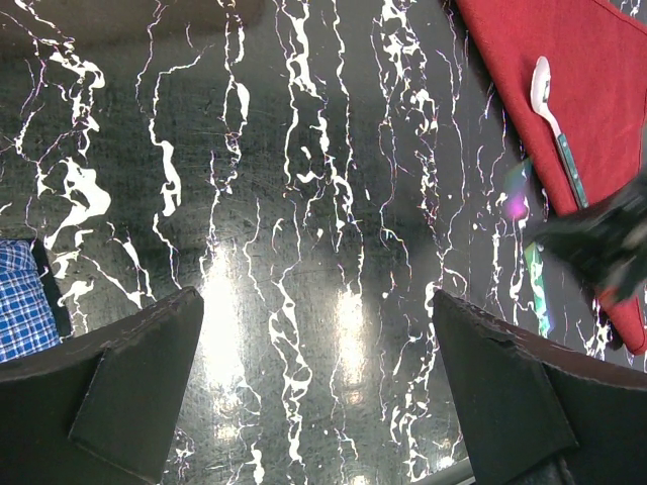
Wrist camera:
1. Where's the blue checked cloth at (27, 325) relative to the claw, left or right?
left
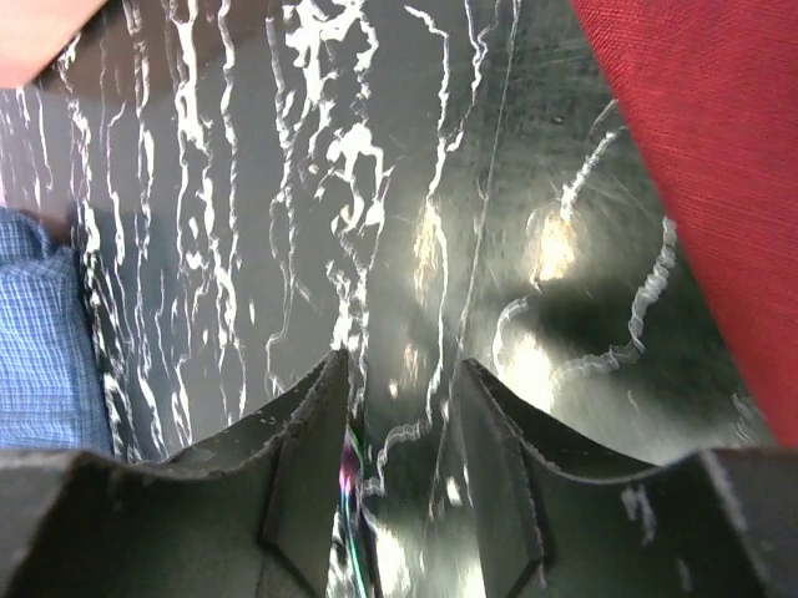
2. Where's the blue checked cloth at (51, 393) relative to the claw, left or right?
left
